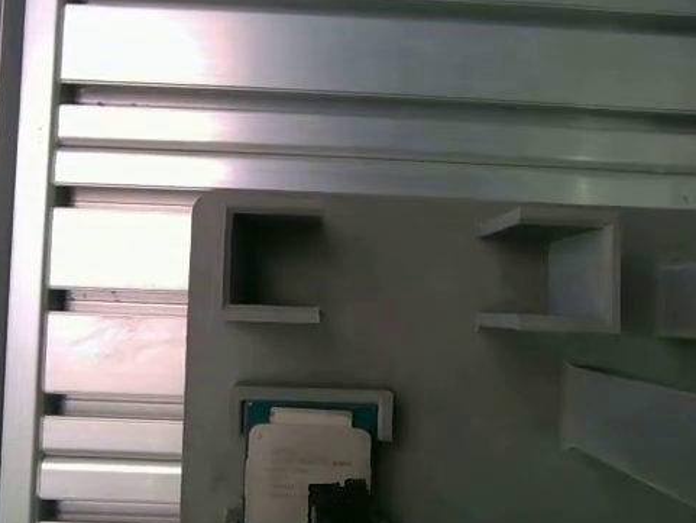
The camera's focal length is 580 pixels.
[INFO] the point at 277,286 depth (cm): 21.3
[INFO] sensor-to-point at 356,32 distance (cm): 22.9
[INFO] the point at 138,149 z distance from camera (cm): 21.8
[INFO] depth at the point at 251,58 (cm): 22.4
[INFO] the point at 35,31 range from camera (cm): 21.6
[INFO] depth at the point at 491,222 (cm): 20.9
